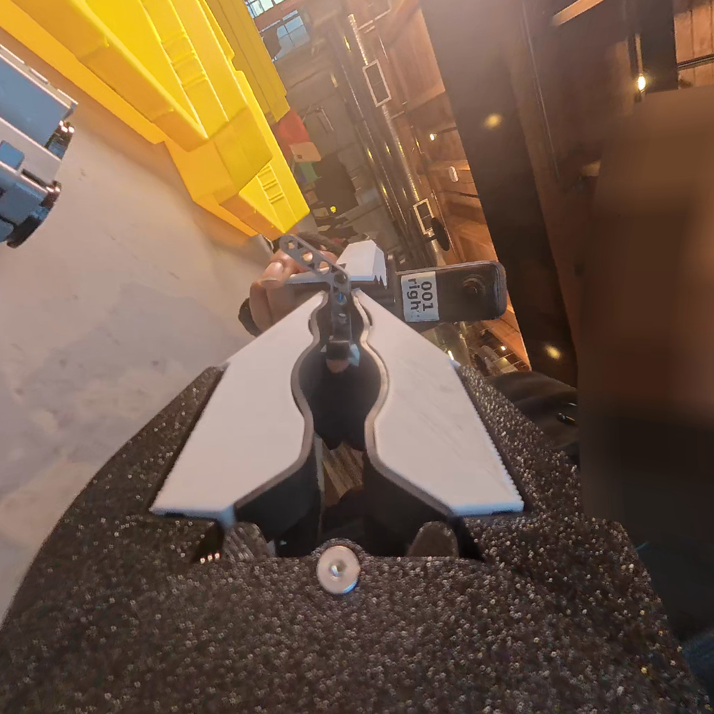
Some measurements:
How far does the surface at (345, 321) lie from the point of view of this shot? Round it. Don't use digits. fourteen centimetres
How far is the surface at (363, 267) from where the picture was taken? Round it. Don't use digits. eighteen centimetres
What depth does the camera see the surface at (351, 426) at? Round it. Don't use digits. forty-three centimetres
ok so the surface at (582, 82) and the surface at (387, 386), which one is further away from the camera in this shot the surface at (582, 82)
